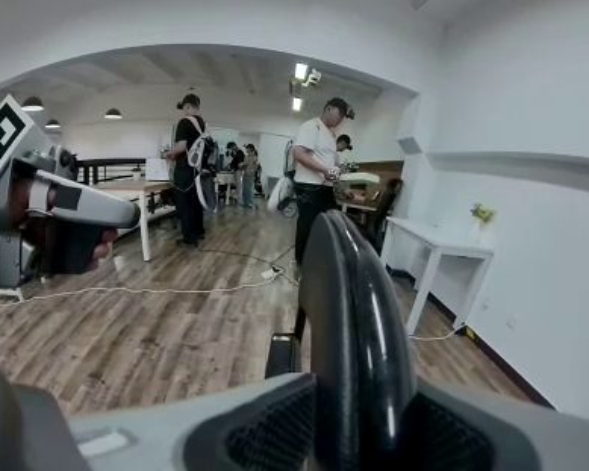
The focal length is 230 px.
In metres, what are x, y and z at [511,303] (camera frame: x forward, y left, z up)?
(1.070, -1.477, -0.454)

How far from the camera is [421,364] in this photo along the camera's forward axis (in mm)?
1186

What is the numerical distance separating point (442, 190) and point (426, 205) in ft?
1.014

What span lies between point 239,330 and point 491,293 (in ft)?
6.207

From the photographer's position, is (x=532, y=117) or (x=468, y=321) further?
(x=468, y=321)

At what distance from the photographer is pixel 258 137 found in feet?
20.182

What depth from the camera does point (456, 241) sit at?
139.3 centimetres

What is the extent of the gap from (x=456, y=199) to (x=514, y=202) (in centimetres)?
66.6

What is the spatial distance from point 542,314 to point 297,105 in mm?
6562

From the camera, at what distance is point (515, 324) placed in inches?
39.24

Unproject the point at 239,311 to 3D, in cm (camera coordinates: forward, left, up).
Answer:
(173.9, 43.5, -56.8)

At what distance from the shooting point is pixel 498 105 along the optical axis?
121.8 cm

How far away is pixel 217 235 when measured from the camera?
139.45 inches

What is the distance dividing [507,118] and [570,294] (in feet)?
4.382

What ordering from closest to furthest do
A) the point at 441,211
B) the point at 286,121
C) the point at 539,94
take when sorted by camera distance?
the point at 539,94 → the point at 441,211 → the point at 286,121

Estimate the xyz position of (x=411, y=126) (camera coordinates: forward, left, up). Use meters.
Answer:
(2.276, -1.252, 1.296)

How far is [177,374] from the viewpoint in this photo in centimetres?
110.0

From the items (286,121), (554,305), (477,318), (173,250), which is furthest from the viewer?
(286,121)

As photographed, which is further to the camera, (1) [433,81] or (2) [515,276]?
(1) [433,81]

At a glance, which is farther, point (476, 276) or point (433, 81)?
point (433, 81)

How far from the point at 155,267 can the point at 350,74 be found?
114.29 inches

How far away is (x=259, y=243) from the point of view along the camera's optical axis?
11.114ft

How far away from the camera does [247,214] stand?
17.302 feet
